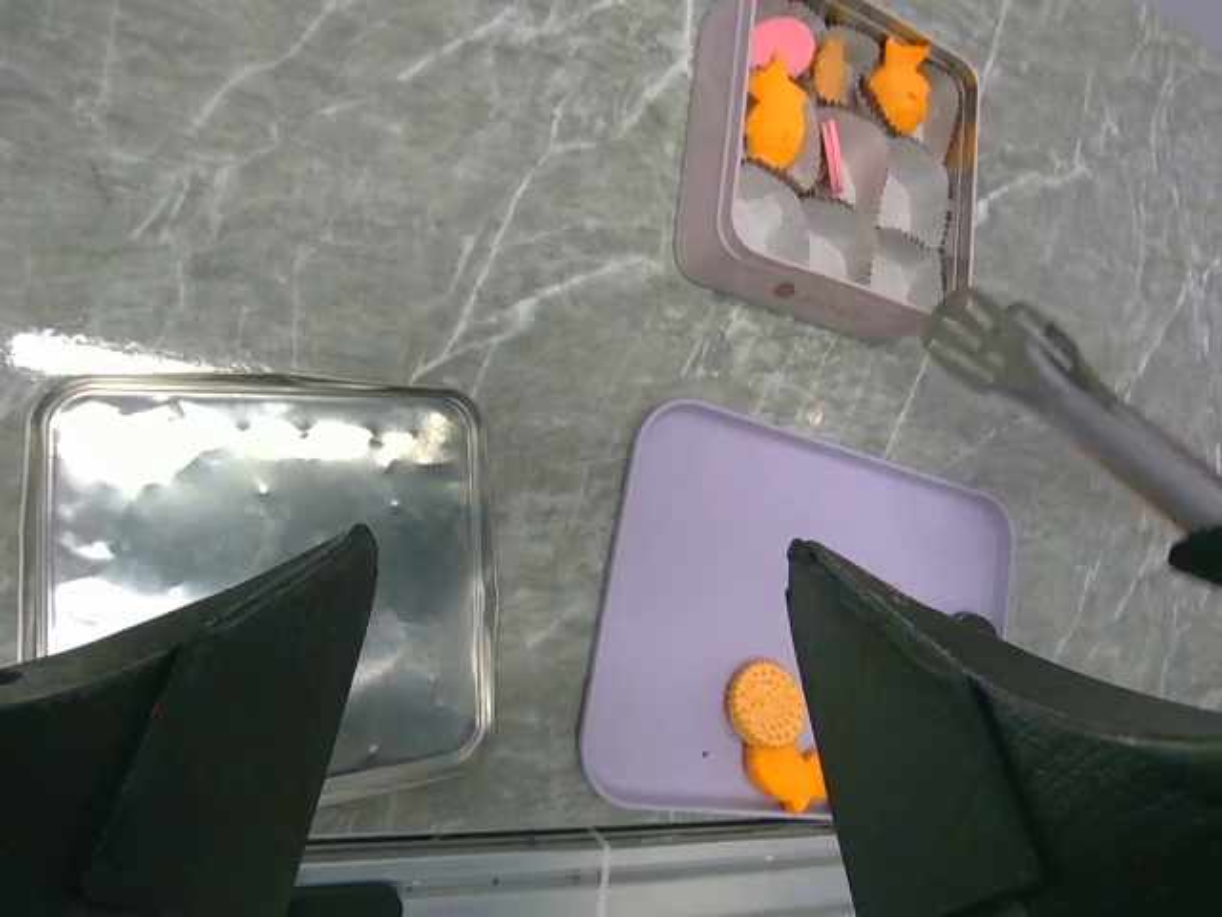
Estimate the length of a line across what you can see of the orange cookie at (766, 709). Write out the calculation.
Physical size ≈ 4.6 cm
Edges: (766, 661), (766, 747)
Size in pixels = 747 - 661 = 86 px
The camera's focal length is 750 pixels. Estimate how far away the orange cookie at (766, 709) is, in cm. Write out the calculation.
Depth = focal length · physical size / size in pixels = 750 · 4.6 / 86 = 40.1 cm
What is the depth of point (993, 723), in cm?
7.0
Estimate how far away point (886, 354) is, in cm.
50.4
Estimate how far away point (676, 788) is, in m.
0.408
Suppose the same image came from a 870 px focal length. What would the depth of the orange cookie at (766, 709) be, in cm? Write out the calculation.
Depth = focal length · physical size / size in pixels = 870 · 4.6 / 86 = 46.5 cm
